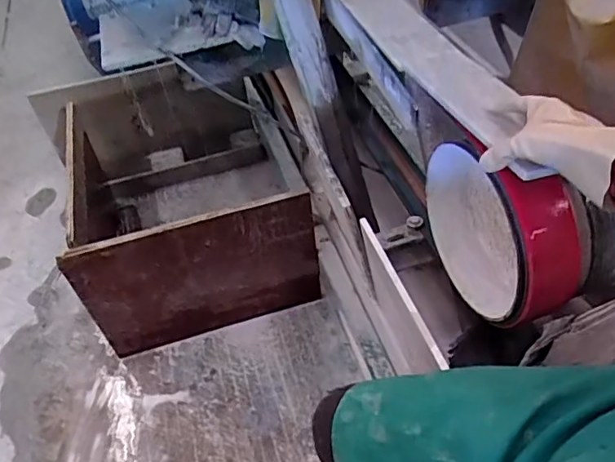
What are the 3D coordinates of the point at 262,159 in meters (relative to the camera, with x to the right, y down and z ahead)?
(-0.160, -0.252, 1.870)

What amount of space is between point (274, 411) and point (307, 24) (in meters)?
0.875

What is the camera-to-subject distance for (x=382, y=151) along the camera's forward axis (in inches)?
46.21

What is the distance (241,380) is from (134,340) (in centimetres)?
31.0

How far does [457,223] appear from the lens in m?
0.889

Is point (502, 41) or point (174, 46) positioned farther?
point (502, 41)

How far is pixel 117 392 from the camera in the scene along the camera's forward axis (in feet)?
4.425

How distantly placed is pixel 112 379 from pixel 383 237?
0.837 metres

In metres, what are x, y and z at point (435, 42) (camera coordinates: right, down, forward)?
(0.214, -0.313, 0.884)

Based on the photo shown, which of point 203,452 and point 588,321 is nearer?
point 588,321

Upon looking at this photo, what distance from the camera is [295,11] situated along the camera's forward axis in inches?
41.07

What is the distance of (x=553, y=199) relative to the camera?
2.227 feet

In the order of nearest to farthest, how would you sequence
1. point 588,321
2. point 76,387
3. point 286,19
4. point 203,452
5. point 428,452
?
point 428,452, point 588,321, point 286,19, point 203,452, point 76,387

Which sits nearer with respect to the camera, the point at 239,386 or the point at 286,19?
the point at 286,19

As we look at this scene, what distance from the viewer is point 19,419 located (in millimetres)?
1324

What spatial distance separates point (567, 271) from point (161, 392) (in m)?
1.016

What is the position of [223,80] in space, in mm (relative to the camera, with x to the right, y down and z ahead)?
(-210, -378, 1330)

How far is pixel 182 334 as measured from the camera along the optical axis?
1419mm

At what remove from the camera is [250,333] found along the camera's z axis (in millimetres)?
1411

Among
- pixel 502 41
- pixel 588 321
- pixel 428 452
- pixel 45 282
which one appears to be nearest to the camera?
pixel 428 452

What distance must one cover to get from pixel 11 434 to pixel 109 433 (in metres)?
0.252

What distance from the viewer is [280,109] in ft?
5.961

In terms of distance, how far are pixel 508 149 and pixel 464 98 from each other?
16.1 centimetres
